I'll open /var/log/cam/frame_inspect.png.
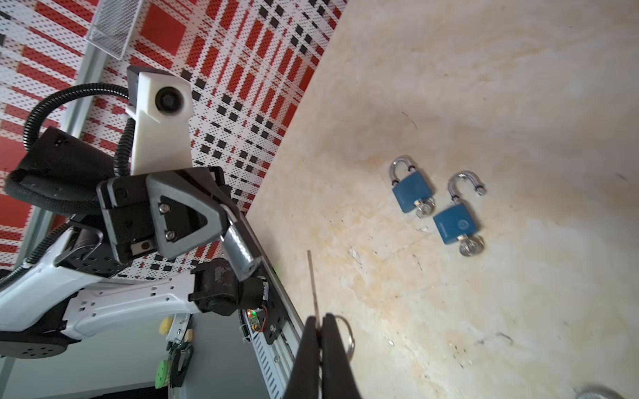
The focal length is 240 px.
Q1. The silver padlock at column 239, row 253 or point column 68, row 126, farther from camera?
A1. Point column 68, row 126

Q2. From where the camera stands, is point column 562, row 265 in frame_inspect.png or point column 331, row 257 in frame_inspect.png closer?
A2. Point column 562, row 265 in frame_inspect.png

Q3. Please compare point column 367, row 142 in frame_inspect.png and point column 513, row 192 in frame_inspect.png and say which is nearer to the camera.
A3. Point column 513, row 192 in frame_inspect.png

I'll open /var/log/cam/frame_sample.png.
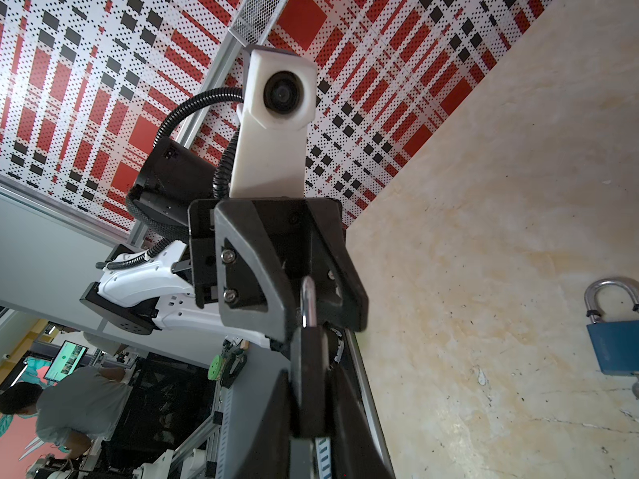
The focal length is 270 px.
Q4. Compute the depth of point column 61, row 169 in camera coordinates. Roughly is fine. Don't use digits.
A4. Fifty-six centimetres

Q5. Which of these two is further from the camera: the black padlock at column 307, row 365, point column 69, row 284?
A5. Point column 69, row 284

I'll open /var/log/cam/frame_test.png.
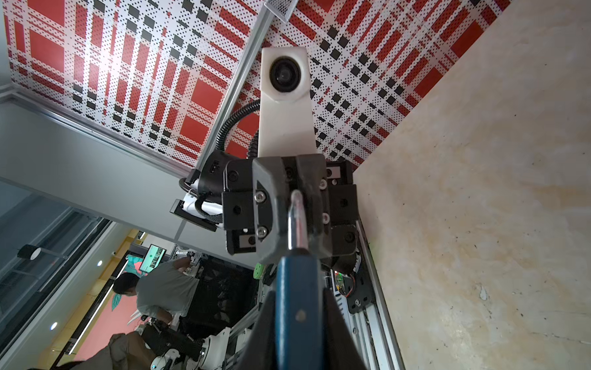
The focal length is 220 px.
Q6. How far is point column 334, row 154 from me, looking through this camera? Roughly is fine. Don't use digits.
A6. Seventy-three centimetres

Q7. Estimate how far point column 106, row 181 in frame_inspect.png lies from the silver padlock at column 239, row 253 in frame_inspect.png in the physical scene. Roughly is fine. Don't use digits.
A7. Twelve centimetres

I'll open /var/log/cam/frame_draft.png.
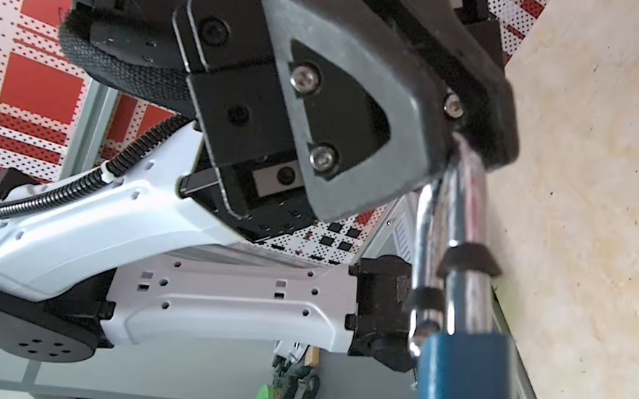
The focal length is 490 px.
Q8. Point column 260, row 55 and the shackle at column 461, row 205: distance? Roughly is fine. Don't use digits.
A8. Nine centimetres

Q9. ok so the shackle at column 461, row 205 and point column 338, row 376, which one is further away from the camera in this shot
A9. Point column 338, row 376

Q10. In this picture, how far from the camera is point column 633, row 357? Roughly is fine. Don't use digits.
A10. Thirty-three centimetres

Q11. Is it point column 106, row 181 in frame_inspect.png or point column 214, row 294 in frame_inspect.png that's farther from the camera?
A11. Point column 214, row 294 in frame_inspect.png

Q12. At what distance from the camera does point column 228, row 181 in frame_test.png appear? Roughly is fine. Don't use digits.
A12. Sixteen centimetres

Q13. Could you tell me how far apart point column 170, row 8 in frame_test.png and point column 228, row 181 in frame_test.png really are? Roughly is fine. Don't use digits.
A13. Fifty-six centimetres

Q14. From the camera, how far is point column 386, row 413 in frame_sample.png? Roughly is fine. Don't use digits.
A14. Thirty-nine centimetres

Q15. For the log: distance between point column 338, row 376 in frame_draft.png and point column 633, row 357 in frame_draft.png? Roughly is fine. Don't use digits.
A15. Fifty-one centimetres

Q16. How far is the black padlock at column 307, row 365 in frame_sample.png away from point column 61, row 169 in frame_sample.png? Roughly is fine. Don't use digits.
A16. Seventy-six centimetres

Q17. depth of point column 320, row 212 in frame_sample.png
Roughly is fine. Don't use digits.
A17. Fifteen centimetres

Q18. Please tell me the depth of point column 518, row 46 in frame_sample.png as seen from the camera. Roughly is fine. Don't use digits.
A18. Fifty-one centimetres

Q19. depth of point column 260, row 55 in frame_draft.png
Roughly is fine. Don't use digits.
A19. Fifteen centimetres

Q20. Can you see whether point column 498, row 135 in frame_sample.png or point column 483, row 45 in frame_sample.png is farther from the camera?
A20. Point column 483, row 45 in frame_sample.png

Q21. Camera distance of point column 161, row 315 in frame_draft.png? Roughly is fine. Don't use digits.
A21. Forty-five centimetres

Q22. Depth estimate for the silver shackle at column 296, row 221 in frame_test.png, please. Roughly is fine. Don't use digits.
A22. Eight centimetres

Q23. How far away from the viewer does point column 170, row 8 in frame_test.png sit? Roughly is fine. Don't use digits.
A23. Forty-nine centimetres

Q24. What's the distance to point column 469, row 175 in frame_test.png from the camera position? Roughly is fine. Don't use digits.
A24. Thirty-eight centimetres

